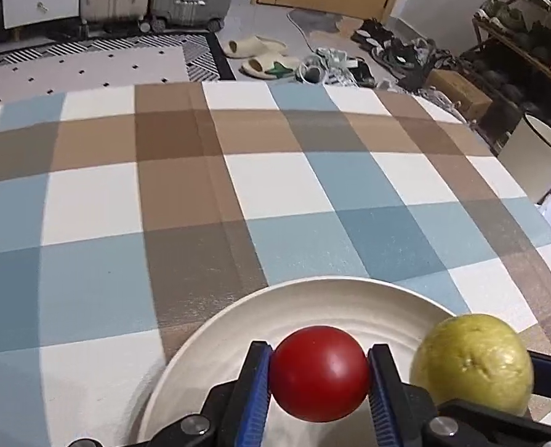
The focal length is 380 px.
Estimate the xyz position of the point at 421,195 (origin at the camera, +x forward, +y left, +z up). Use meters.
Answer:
(0.300, -0.121, 0.025)

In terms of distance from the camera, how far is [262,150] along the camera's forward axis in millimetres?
291

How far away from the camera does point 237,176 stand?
265 mm

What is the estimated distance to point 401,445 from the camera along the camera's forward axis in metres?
0.068

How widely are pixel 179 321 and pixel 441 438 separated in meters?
0.146

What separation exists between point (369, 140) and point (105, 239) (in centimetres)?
24.2

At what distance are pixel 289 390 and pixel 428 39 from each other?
2.168 m

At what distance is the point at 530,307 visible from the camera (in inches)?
9.55

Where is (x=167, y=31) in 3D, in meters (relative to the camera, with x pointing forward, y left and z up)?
(1.418, 0.473, 0.815)

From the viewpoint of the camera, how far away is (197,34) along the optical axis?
1.445 m

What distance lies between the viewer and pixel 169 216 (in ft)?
0.751

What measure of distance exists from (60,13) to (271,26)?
999 millimetres

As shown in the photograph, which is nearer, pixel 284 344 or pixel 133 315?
pixel 284 344

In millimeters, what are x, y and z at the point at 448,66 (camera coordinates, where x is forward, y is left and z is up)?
(1539, -786, 761)

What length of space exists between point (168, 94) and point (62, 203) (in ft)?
0.486

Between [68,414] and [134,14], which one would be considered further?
[134,14]

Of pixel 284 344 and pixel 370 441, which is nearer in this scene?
pixel 284 344

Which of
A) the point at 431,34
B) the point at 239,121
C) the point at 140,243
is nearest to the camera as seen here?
the point at 140,243

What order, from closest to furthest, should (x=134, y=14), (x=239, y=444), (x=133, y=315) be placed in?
1. (x=239, y=444)
2. (x=133, y=315)
3. (x=134, y=14)

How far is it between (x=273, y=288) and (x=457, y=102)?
1.345 meters

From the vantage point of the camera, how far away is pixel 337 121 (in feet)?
1.133

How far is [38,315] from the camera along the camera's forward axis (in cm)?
16.7

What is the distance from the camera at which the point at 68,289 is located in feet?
0.594
